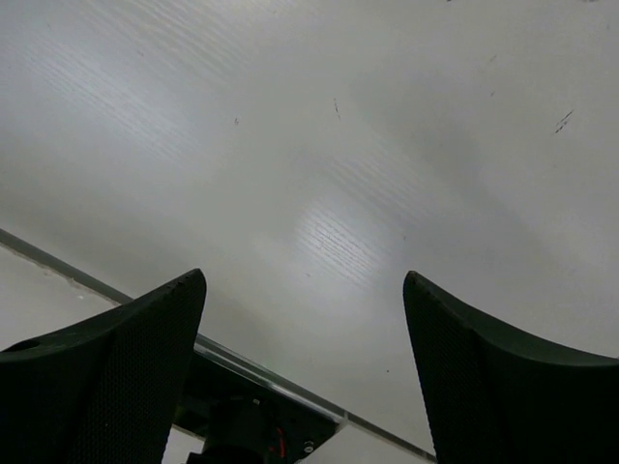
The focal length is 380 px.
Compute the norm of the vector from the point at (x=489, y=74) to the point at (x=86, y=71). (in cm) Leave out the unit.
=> 27.4
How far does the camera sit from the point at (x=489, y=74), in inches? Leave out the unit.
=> 10.0
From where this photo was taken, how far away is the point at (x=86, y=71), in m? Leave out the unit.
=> 0.257
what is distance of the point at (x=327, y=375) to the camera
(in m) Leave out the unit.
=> 0.387
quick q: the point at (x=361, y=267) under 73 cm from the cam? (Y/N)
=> Y
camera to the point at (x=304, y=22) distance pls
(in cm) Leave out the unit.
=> 24.1
